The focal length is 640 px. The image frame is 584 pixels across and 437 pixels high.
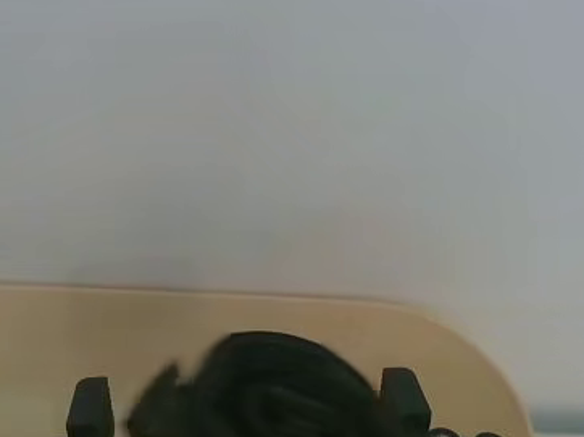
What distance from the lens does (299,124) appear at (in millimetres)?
217

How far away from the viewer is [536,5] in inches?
7.99

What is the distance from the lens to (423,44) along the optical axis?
20.0cm

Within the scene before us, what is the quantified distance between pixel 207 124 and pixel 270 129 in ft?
0.07

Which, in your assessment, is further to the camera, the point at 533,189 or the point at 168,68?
the point at 533,189

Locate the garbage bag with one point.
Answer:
(266, 428)

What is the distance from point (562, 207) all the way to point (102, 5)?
18.1cm

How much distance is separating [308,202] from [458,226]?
2.39 inches

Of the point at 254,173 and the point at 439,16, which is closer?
the point at 439,16

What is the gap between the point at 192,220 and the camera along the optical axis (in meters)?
0.24

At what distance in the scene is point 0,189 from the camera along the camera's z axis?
0.22 metres

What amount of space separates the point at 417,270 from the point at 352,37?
10.9 cm

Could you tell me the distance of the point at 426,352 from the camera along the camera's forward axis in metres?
0.26

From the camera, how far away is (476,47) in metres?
0.21

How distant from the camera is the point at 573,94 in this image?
0.729ft

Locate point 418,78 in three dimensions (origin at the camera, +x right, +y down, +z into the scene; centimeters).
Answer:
(3.9, -4.4, 20.8)

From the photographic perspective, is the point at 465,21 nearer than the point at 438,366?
Yes

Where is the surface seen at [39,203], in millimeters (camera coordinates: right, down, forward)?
(-94, -6, 228)
